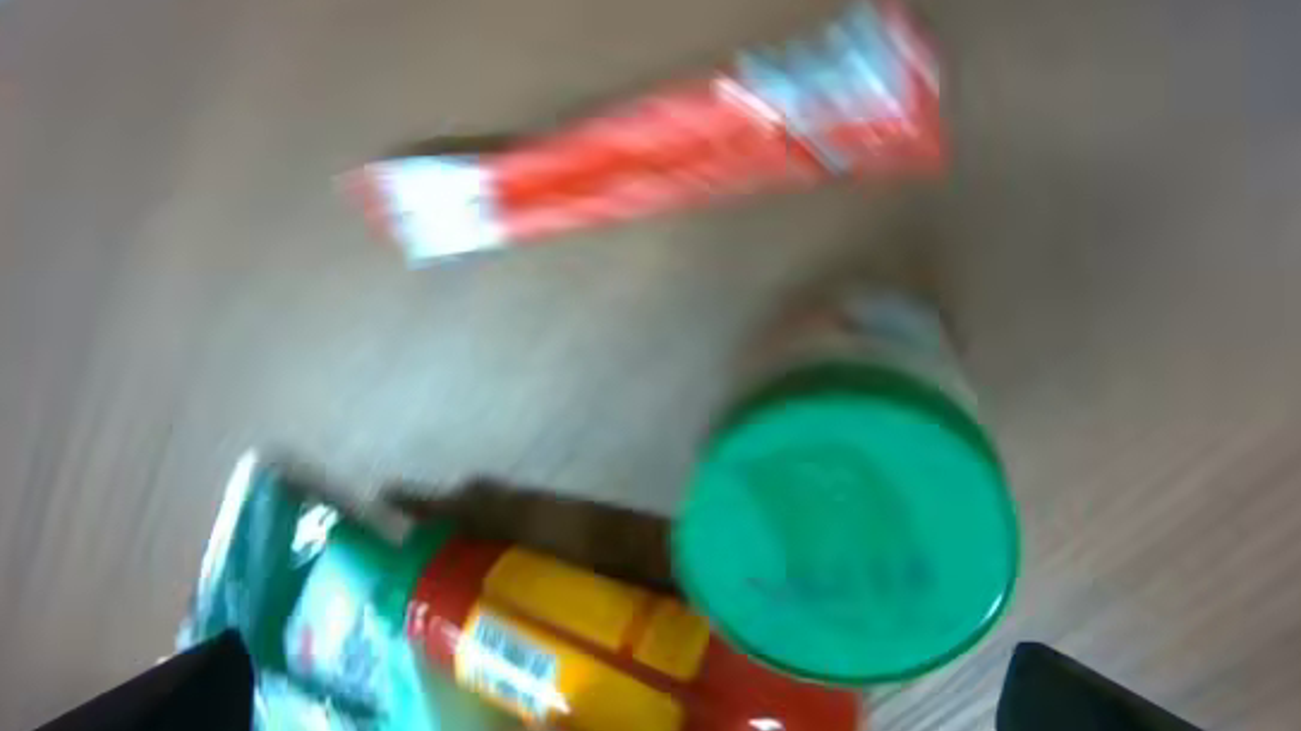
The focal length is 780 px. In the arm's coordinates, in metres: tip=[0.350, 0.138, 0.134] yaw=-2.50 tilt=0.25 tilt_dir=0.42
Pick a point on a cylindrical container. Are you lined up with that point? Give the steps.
Cylindrical container: at (849, 535)
Where the gripper would land: (692, 494)
Error right in the picture: about 0.027 m
Error up in the picture: about -0.002 m
Picture right, in the arm's axes = (cos(yaw), sin(yaw)) = (cos(-2.50), sin(-2.50)) = (-0.801, -0.598)
Picture up, in the arm's axes = (-sin(yaw), cos(yaw)) = (0.598, -0.801)
Move = error right * picture right + error up * picture up = 0.027 * (-0.801, -0.598) + (-0.002) * (0.598, -0.801) = (-0.023, -0.015) m
Goal = tip + move = (0.350, 0.138) + (-0.023, -0.015) = (0.327, 0.123) m
Distance to move = sqrt((-0.023)^2 + (-0.015)^2) = 0.027 m
Lined up (within 0.02 m)? 0.027 >= 0.02, so no
